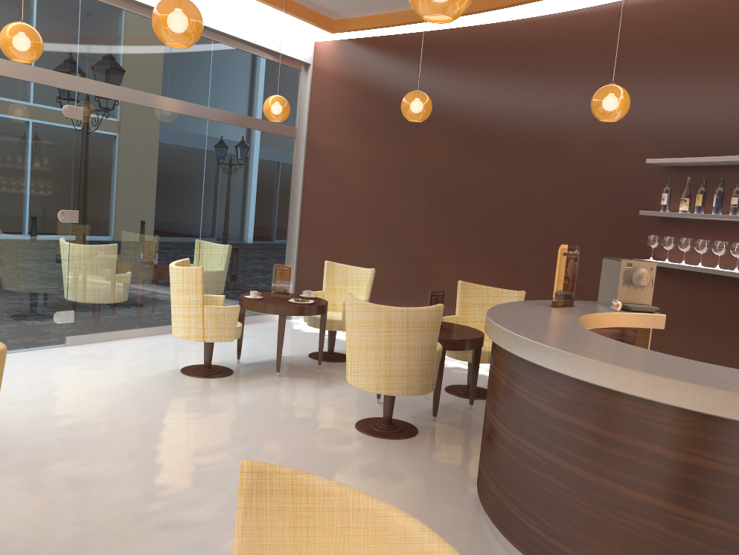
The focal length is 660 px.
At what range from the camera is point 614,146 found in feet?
20.6

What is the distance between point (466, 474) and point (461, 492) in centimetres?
29

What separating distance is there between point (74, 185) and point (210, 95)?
2.00m

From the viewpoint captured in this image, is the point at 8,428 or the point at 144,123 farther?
the point at 144,123

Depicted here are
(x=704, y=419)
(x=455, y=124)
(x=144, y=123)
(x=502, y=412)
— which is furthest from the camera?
(x=455, y=124)

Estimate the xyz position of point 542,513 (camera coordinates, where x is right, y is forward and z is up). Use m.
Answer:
(0.78, 2.99, -1.07)

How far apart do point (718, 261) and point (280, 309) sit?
371 cm

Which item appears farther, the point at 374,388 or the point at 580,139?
the point at 580,139

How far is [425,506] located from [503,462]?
65 cm

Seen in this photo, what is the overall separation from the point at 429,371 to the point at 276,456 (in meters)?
1.22

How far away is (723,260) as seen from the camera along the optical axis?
530 centimetres

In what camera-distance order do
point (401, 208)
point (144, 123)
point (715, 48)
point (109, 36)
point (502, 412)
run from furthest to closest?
1. point (401, 208)
2. point (144, 123)
3. point (109, 36)
4. point (715, 48)
5. point (502, 412)

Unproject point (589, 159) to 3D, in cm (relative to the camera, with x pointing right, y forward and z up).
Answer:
(216, 649, 116)

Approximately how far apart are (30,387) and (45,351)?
1.22 meters

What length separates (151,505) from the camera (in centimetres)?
344

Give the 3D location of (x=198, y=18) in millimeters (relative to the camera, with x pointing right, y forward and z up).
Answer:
(-1013, 3906, 1532)

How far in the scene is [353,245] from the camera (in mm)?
8620

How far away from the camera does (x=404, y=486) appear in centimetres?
397

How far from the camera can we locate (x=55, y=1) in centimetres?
607

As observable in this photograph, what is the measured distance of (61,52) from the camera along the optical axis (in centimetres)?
618

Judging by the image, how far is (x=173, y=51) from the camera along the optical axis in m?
7.18

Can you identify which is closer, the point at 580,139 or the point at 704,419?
the point at 704,419

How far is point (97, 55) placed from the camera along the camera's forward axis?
6.47 m
